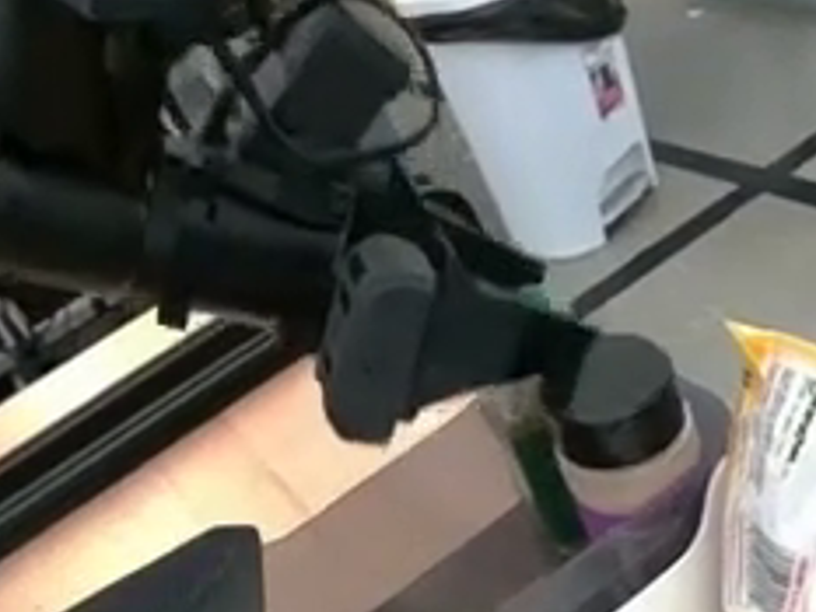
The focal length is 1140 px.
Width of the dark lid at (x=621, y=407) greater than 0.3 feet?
no
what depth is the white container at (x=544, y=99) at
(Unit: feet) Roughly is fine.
7 feet
